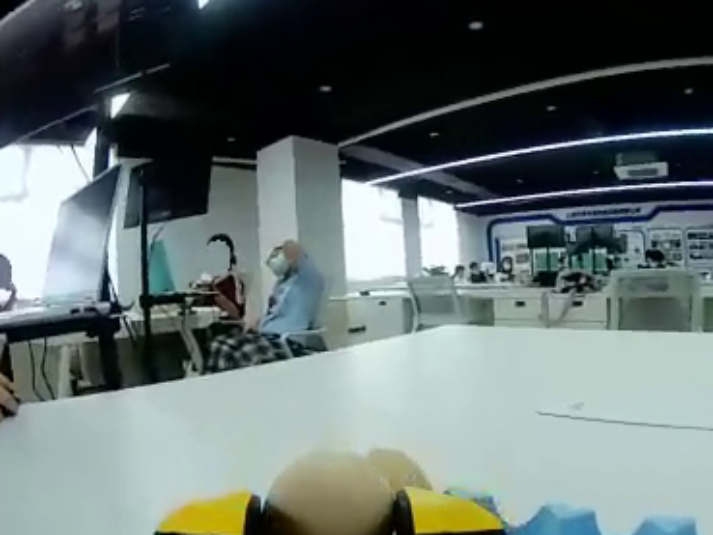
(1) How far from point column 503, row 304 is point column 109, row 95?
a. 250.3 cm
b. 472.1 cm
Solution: a
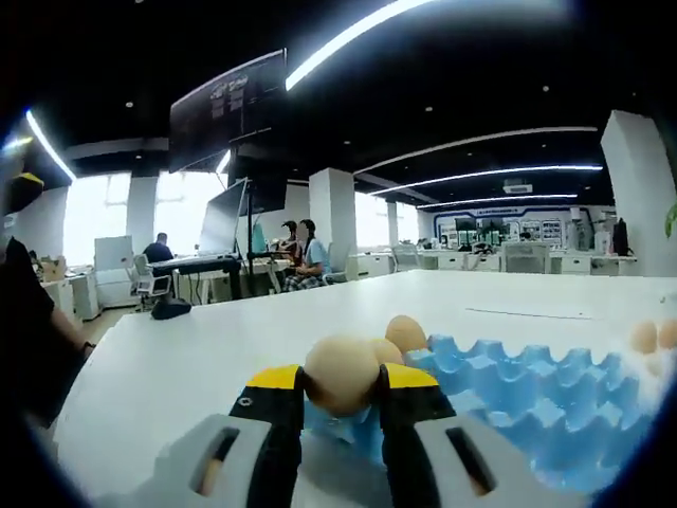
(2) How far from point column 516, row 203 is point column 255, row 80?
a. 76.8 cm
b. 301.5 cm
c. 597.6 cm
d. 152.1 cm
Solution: c
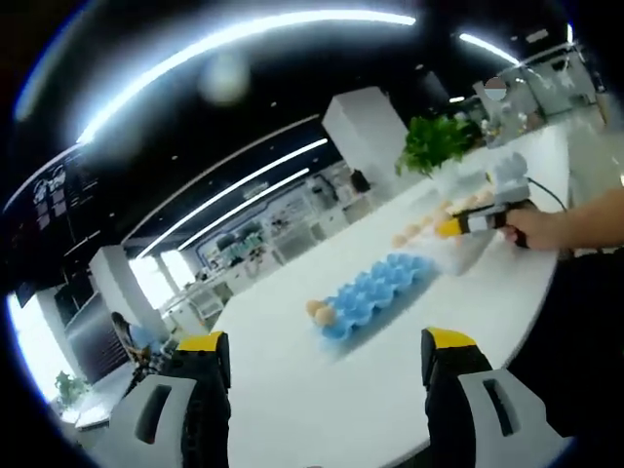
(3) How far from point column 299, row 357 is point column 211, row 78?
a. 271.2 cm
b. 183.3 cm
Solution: a
